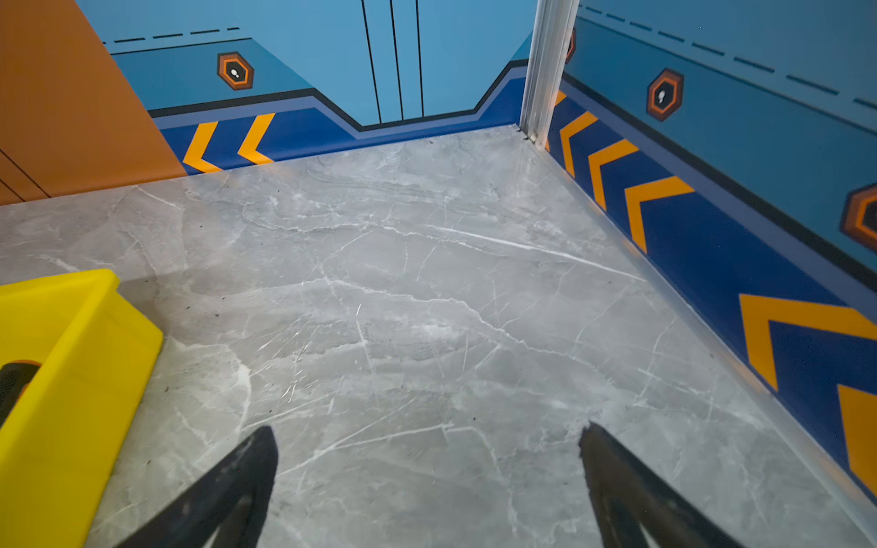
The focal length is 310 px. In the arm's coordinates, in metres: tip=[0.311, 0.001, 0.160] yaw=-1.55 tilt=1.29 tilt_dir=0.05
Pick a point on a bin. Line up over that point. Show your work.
Bin: at (71, 342)
Spot straight below the gripper: (457, 539)
Gap right in the image ≈ -0.246 m
Gap up in the image ≈ 0.082 m
Image right, in the arm's axes = (cos(yaw), sin(yaw)) = (cos(-1.55), sin(-1.55)) = (0.021, -1.000)
Image up, in the arm's axes = (-sin(yaw), cos(yaw)) = (1.000, 0.021)
Move = gap right × image right + gap up × image up = -0.246 × (0.021, -1.000) + 0.082 × (1.000, 0.021) = (0.077, 0.248) m
Target = tip + move = (0.311, 0.001) + (0.077, 0.248) = (0.388, 0.249) m
Length of the move = √(0.077² + 0.248²) = 0.260 m
Lined up to begin with (within 0.02 m)? 0.260 ≥ 0.02, so no
